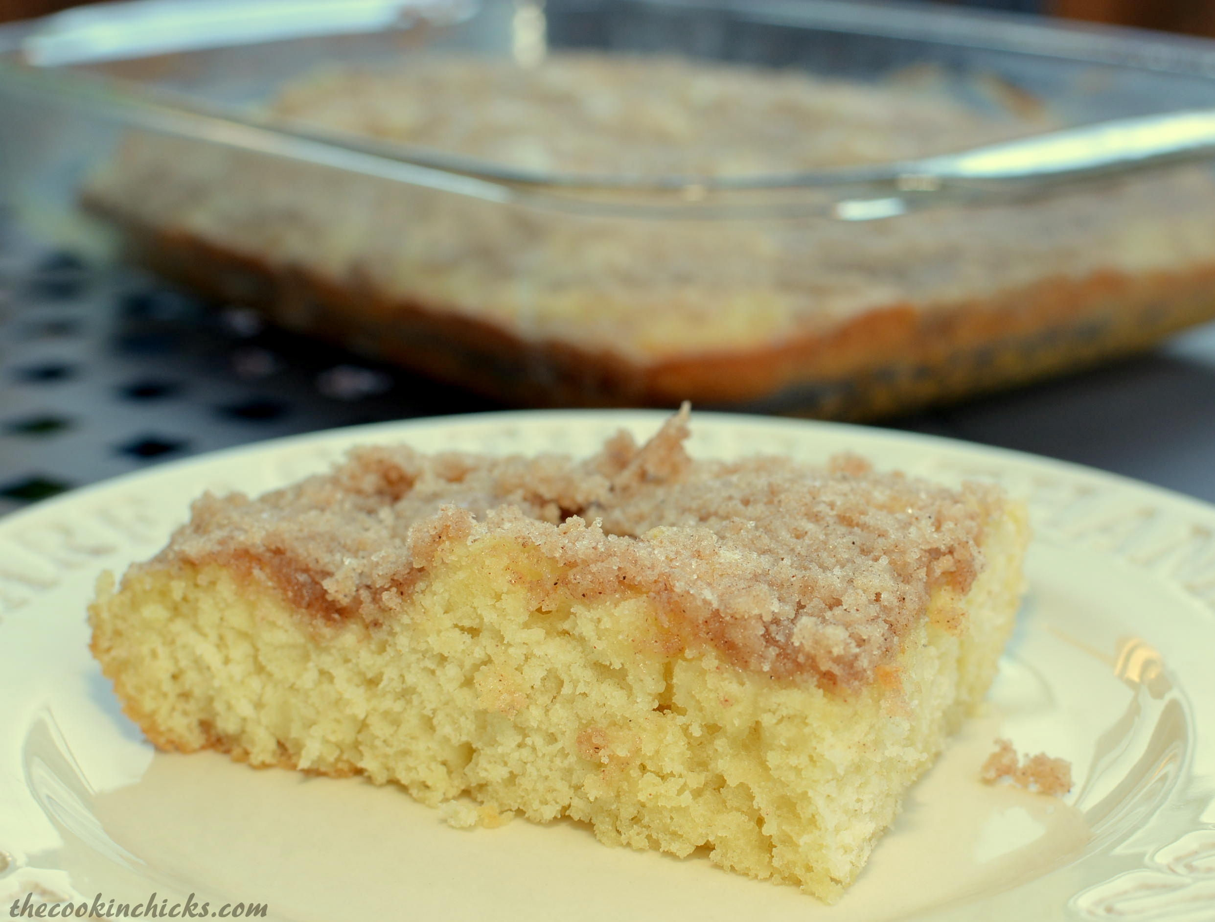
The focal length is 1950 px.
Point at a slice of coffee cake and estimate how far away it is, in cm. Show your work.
Pixel: (587, 640)
Edge pixels: (91, 618), (995, 655)
Size in the image = √((995 - 91)² + (655 - 618)²) = 905 px
True size ≈ 9.0 cm
Depth = focal length · true size / size in the image = 1950 · 9.0 / 905 = 19.4 cm
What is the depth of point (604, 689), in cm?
19.0
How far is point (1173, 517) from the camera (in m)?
0.232
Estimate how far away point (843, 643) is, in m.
0.177
